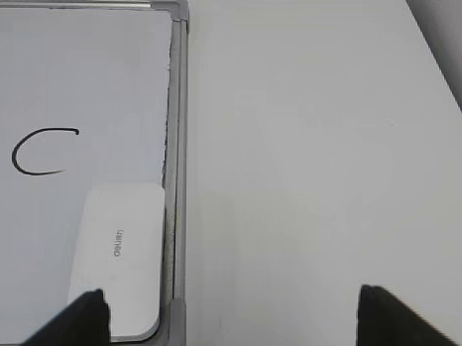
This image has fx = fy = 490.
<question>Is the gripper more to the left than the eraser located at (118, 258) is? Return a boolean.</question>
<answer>false</answer>
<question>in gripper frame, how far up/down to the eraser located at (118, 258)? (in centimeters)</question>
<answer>down 10.0</answer>
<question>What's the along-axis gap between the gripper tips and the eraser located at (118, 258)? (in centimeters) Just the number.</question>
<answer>21.6</answer>
